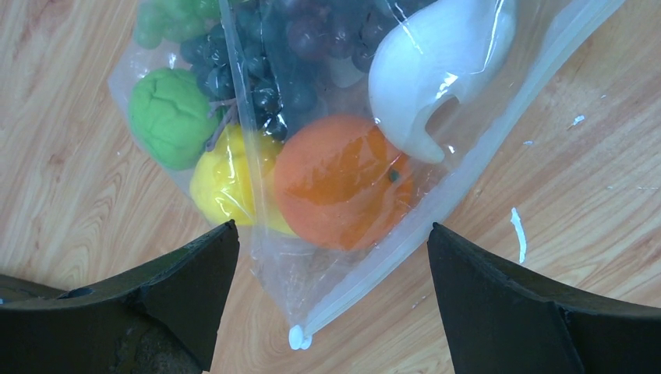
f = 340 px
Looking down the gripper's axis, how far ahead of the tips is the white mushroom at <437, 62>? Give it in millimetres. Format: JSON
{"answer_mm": 38}
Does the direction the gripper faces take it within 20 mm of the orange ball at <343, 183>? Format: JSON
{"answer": true}
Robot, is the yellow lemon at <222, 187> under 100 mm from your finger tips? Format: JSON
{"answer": true}
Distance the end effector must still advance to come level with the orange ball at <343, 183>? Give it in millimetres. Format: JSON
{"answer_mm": 21}
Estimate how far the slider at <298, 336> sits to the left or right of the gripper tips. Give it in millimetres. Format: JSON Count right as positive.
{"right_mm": -23}
